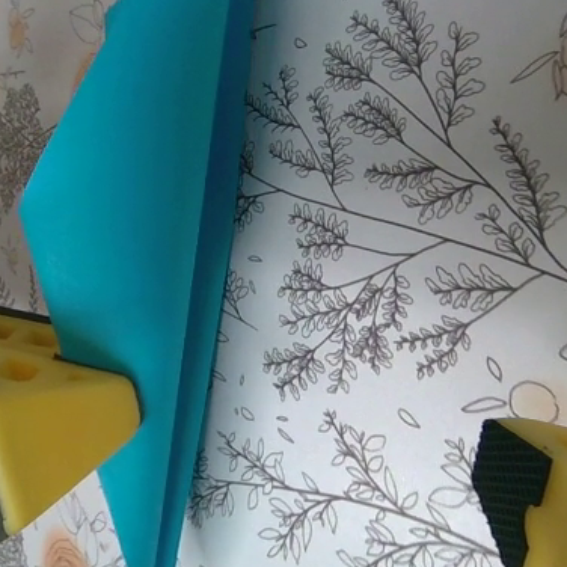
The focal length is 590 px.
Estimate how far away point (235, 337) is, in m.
0.17
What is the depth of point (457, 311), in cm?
12.8
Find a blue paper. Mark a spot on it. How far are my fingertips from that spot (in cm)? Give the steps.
Where the fingertips would meet: at (217, 450), depth ≈ 9.3 cm
Blue paper: at (130, 195), depth ≈ 13.8 cm
Forward = object depth - fingertip depth = 13.8 - 9.3 = 4.5 cm
Right of the fingertips ≈ -2.0 cm
Down from the fingertips ≈ -4.3 cm
Distance = √(forward² + right² + down²) = √(4.5² + (-2.0)² + (-4.3)²) = 6.5 cm
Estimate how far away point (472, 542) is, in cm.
12.5
